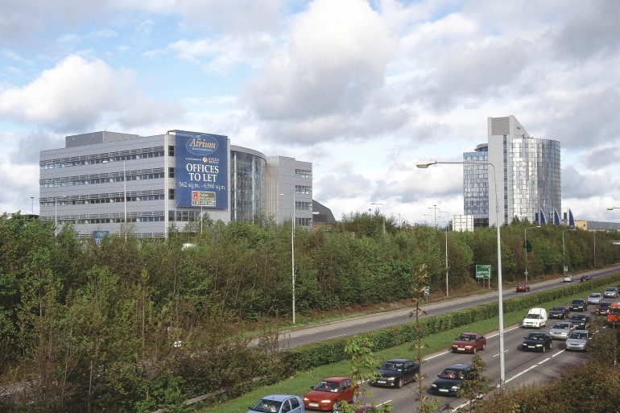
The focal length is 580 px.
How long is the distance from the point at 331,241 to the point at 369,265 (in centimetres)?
734

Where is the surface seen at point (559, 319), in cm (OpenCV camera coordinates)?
(2557, 1156, 5972)

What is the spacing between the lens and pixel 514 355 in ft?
131

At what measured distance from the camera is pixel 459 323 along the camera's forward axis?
173 ft

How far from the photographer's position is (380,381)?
97.2 feet

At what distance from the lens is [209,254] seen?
163ft

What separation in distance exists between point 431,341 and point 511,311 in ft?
72.5

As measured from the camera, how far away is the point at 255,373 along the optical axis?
97.5 ft

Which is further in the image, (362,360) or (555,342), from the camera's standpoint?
(555,342)

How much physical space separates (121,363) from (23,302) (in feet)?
17.1

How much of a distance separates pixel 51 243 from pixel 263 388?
18.2 metres

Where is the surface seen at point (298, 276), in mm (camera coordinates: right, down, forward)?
(-1152, 6912, 57438)

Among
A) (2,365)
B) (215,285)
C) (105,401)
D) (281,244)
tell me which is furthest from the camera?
(281,244)

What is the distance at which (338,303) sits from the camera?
2562 inches

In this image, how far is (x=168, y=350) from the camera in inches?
952

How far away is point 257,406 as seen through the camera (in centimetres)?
2262

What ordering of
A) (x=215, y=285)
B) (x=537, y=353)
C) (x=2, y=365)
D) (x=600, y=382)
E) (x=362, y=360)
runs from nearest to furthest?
(x=362, y=360)
(x=600, y=382)
(x=2, y=365)
(x=537, y=353)
(x=215, y=285)

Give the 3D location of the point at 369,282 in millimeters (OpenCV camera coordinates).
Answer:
(7187, 9165, 69750)

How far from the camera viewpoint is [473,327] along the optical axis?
171 feet

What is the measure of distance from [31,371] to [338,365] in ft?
60.6

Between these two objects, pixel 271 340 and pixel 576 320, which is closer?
pixel 271 340

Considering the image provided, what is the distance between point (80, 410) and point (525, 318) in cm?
4455

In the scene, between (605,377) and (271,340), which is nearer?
(605,377)
